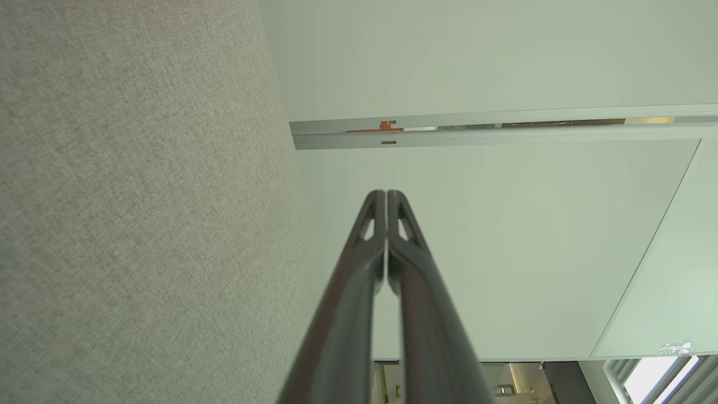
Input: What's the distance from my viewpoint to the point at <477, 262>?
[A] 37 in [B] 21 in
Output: A
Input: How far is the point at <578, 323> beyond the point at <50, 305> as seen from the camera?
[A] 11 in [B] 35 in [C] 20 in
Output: B
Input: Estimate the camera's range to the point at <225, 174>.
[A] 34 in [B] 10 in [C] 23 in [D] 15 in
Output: B
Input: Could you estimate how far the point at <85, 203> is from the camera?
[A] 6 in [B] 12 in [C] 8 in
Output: A
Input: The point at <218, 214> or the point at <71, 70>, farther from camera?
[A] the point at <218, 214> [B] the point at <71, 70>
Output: A
